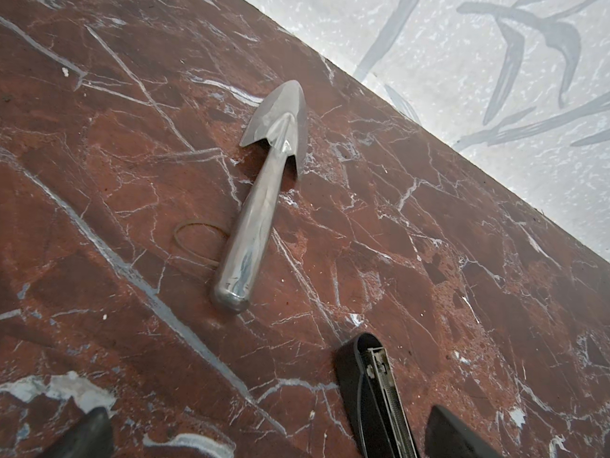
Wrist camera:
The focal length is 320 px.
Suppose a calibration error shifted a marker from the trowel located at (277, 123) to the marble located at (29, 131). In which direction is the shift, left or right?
left
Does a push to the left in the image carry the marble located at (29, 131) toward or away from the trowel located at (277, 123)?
away from
